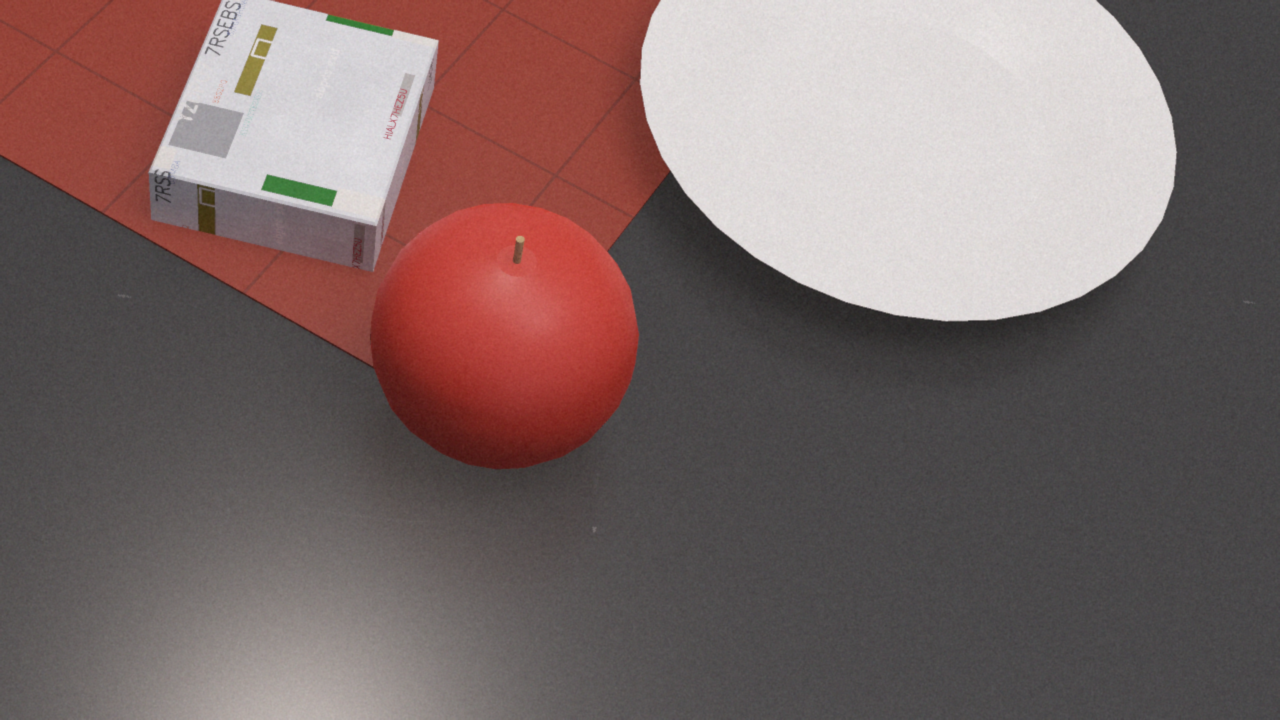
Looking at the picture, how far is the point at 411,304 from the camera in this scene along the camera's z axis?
25.25 inches

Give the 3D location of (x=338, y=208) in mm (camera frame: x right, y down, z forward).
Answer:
(-97, -49, 706)

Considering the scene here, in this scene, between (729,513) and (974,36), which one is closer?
(729,513)

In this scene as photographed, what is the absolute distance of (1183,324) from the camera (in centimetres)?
76.4

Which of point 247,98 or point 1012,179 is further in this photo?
point 1012,179

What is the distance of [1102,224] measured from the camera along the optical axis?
76.6cm

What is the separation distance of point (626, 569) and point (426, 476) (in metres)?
0.069

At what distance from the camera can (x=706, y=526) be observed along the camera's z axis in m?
0.688

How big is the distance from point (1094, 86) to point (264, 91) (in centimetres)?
30.2

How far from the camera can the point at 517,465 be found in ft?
2.169

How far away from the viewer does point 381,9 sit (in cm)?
79.5

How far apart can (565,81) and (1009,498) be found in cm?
22.0

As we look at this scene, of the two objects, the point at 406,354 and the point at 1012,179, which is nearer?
the point at 406,354

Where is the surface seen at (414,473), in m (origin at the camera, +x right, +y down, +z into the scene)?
(-0.070, 0.035, 0.684)

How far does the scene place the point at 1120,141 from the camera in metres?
0.791

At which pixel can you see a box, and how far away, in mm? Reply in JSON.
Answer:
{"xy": [294, 131], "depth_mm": 722}

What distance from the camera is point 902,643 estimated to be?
0.674 m

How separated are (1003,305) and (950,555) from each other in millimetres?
92
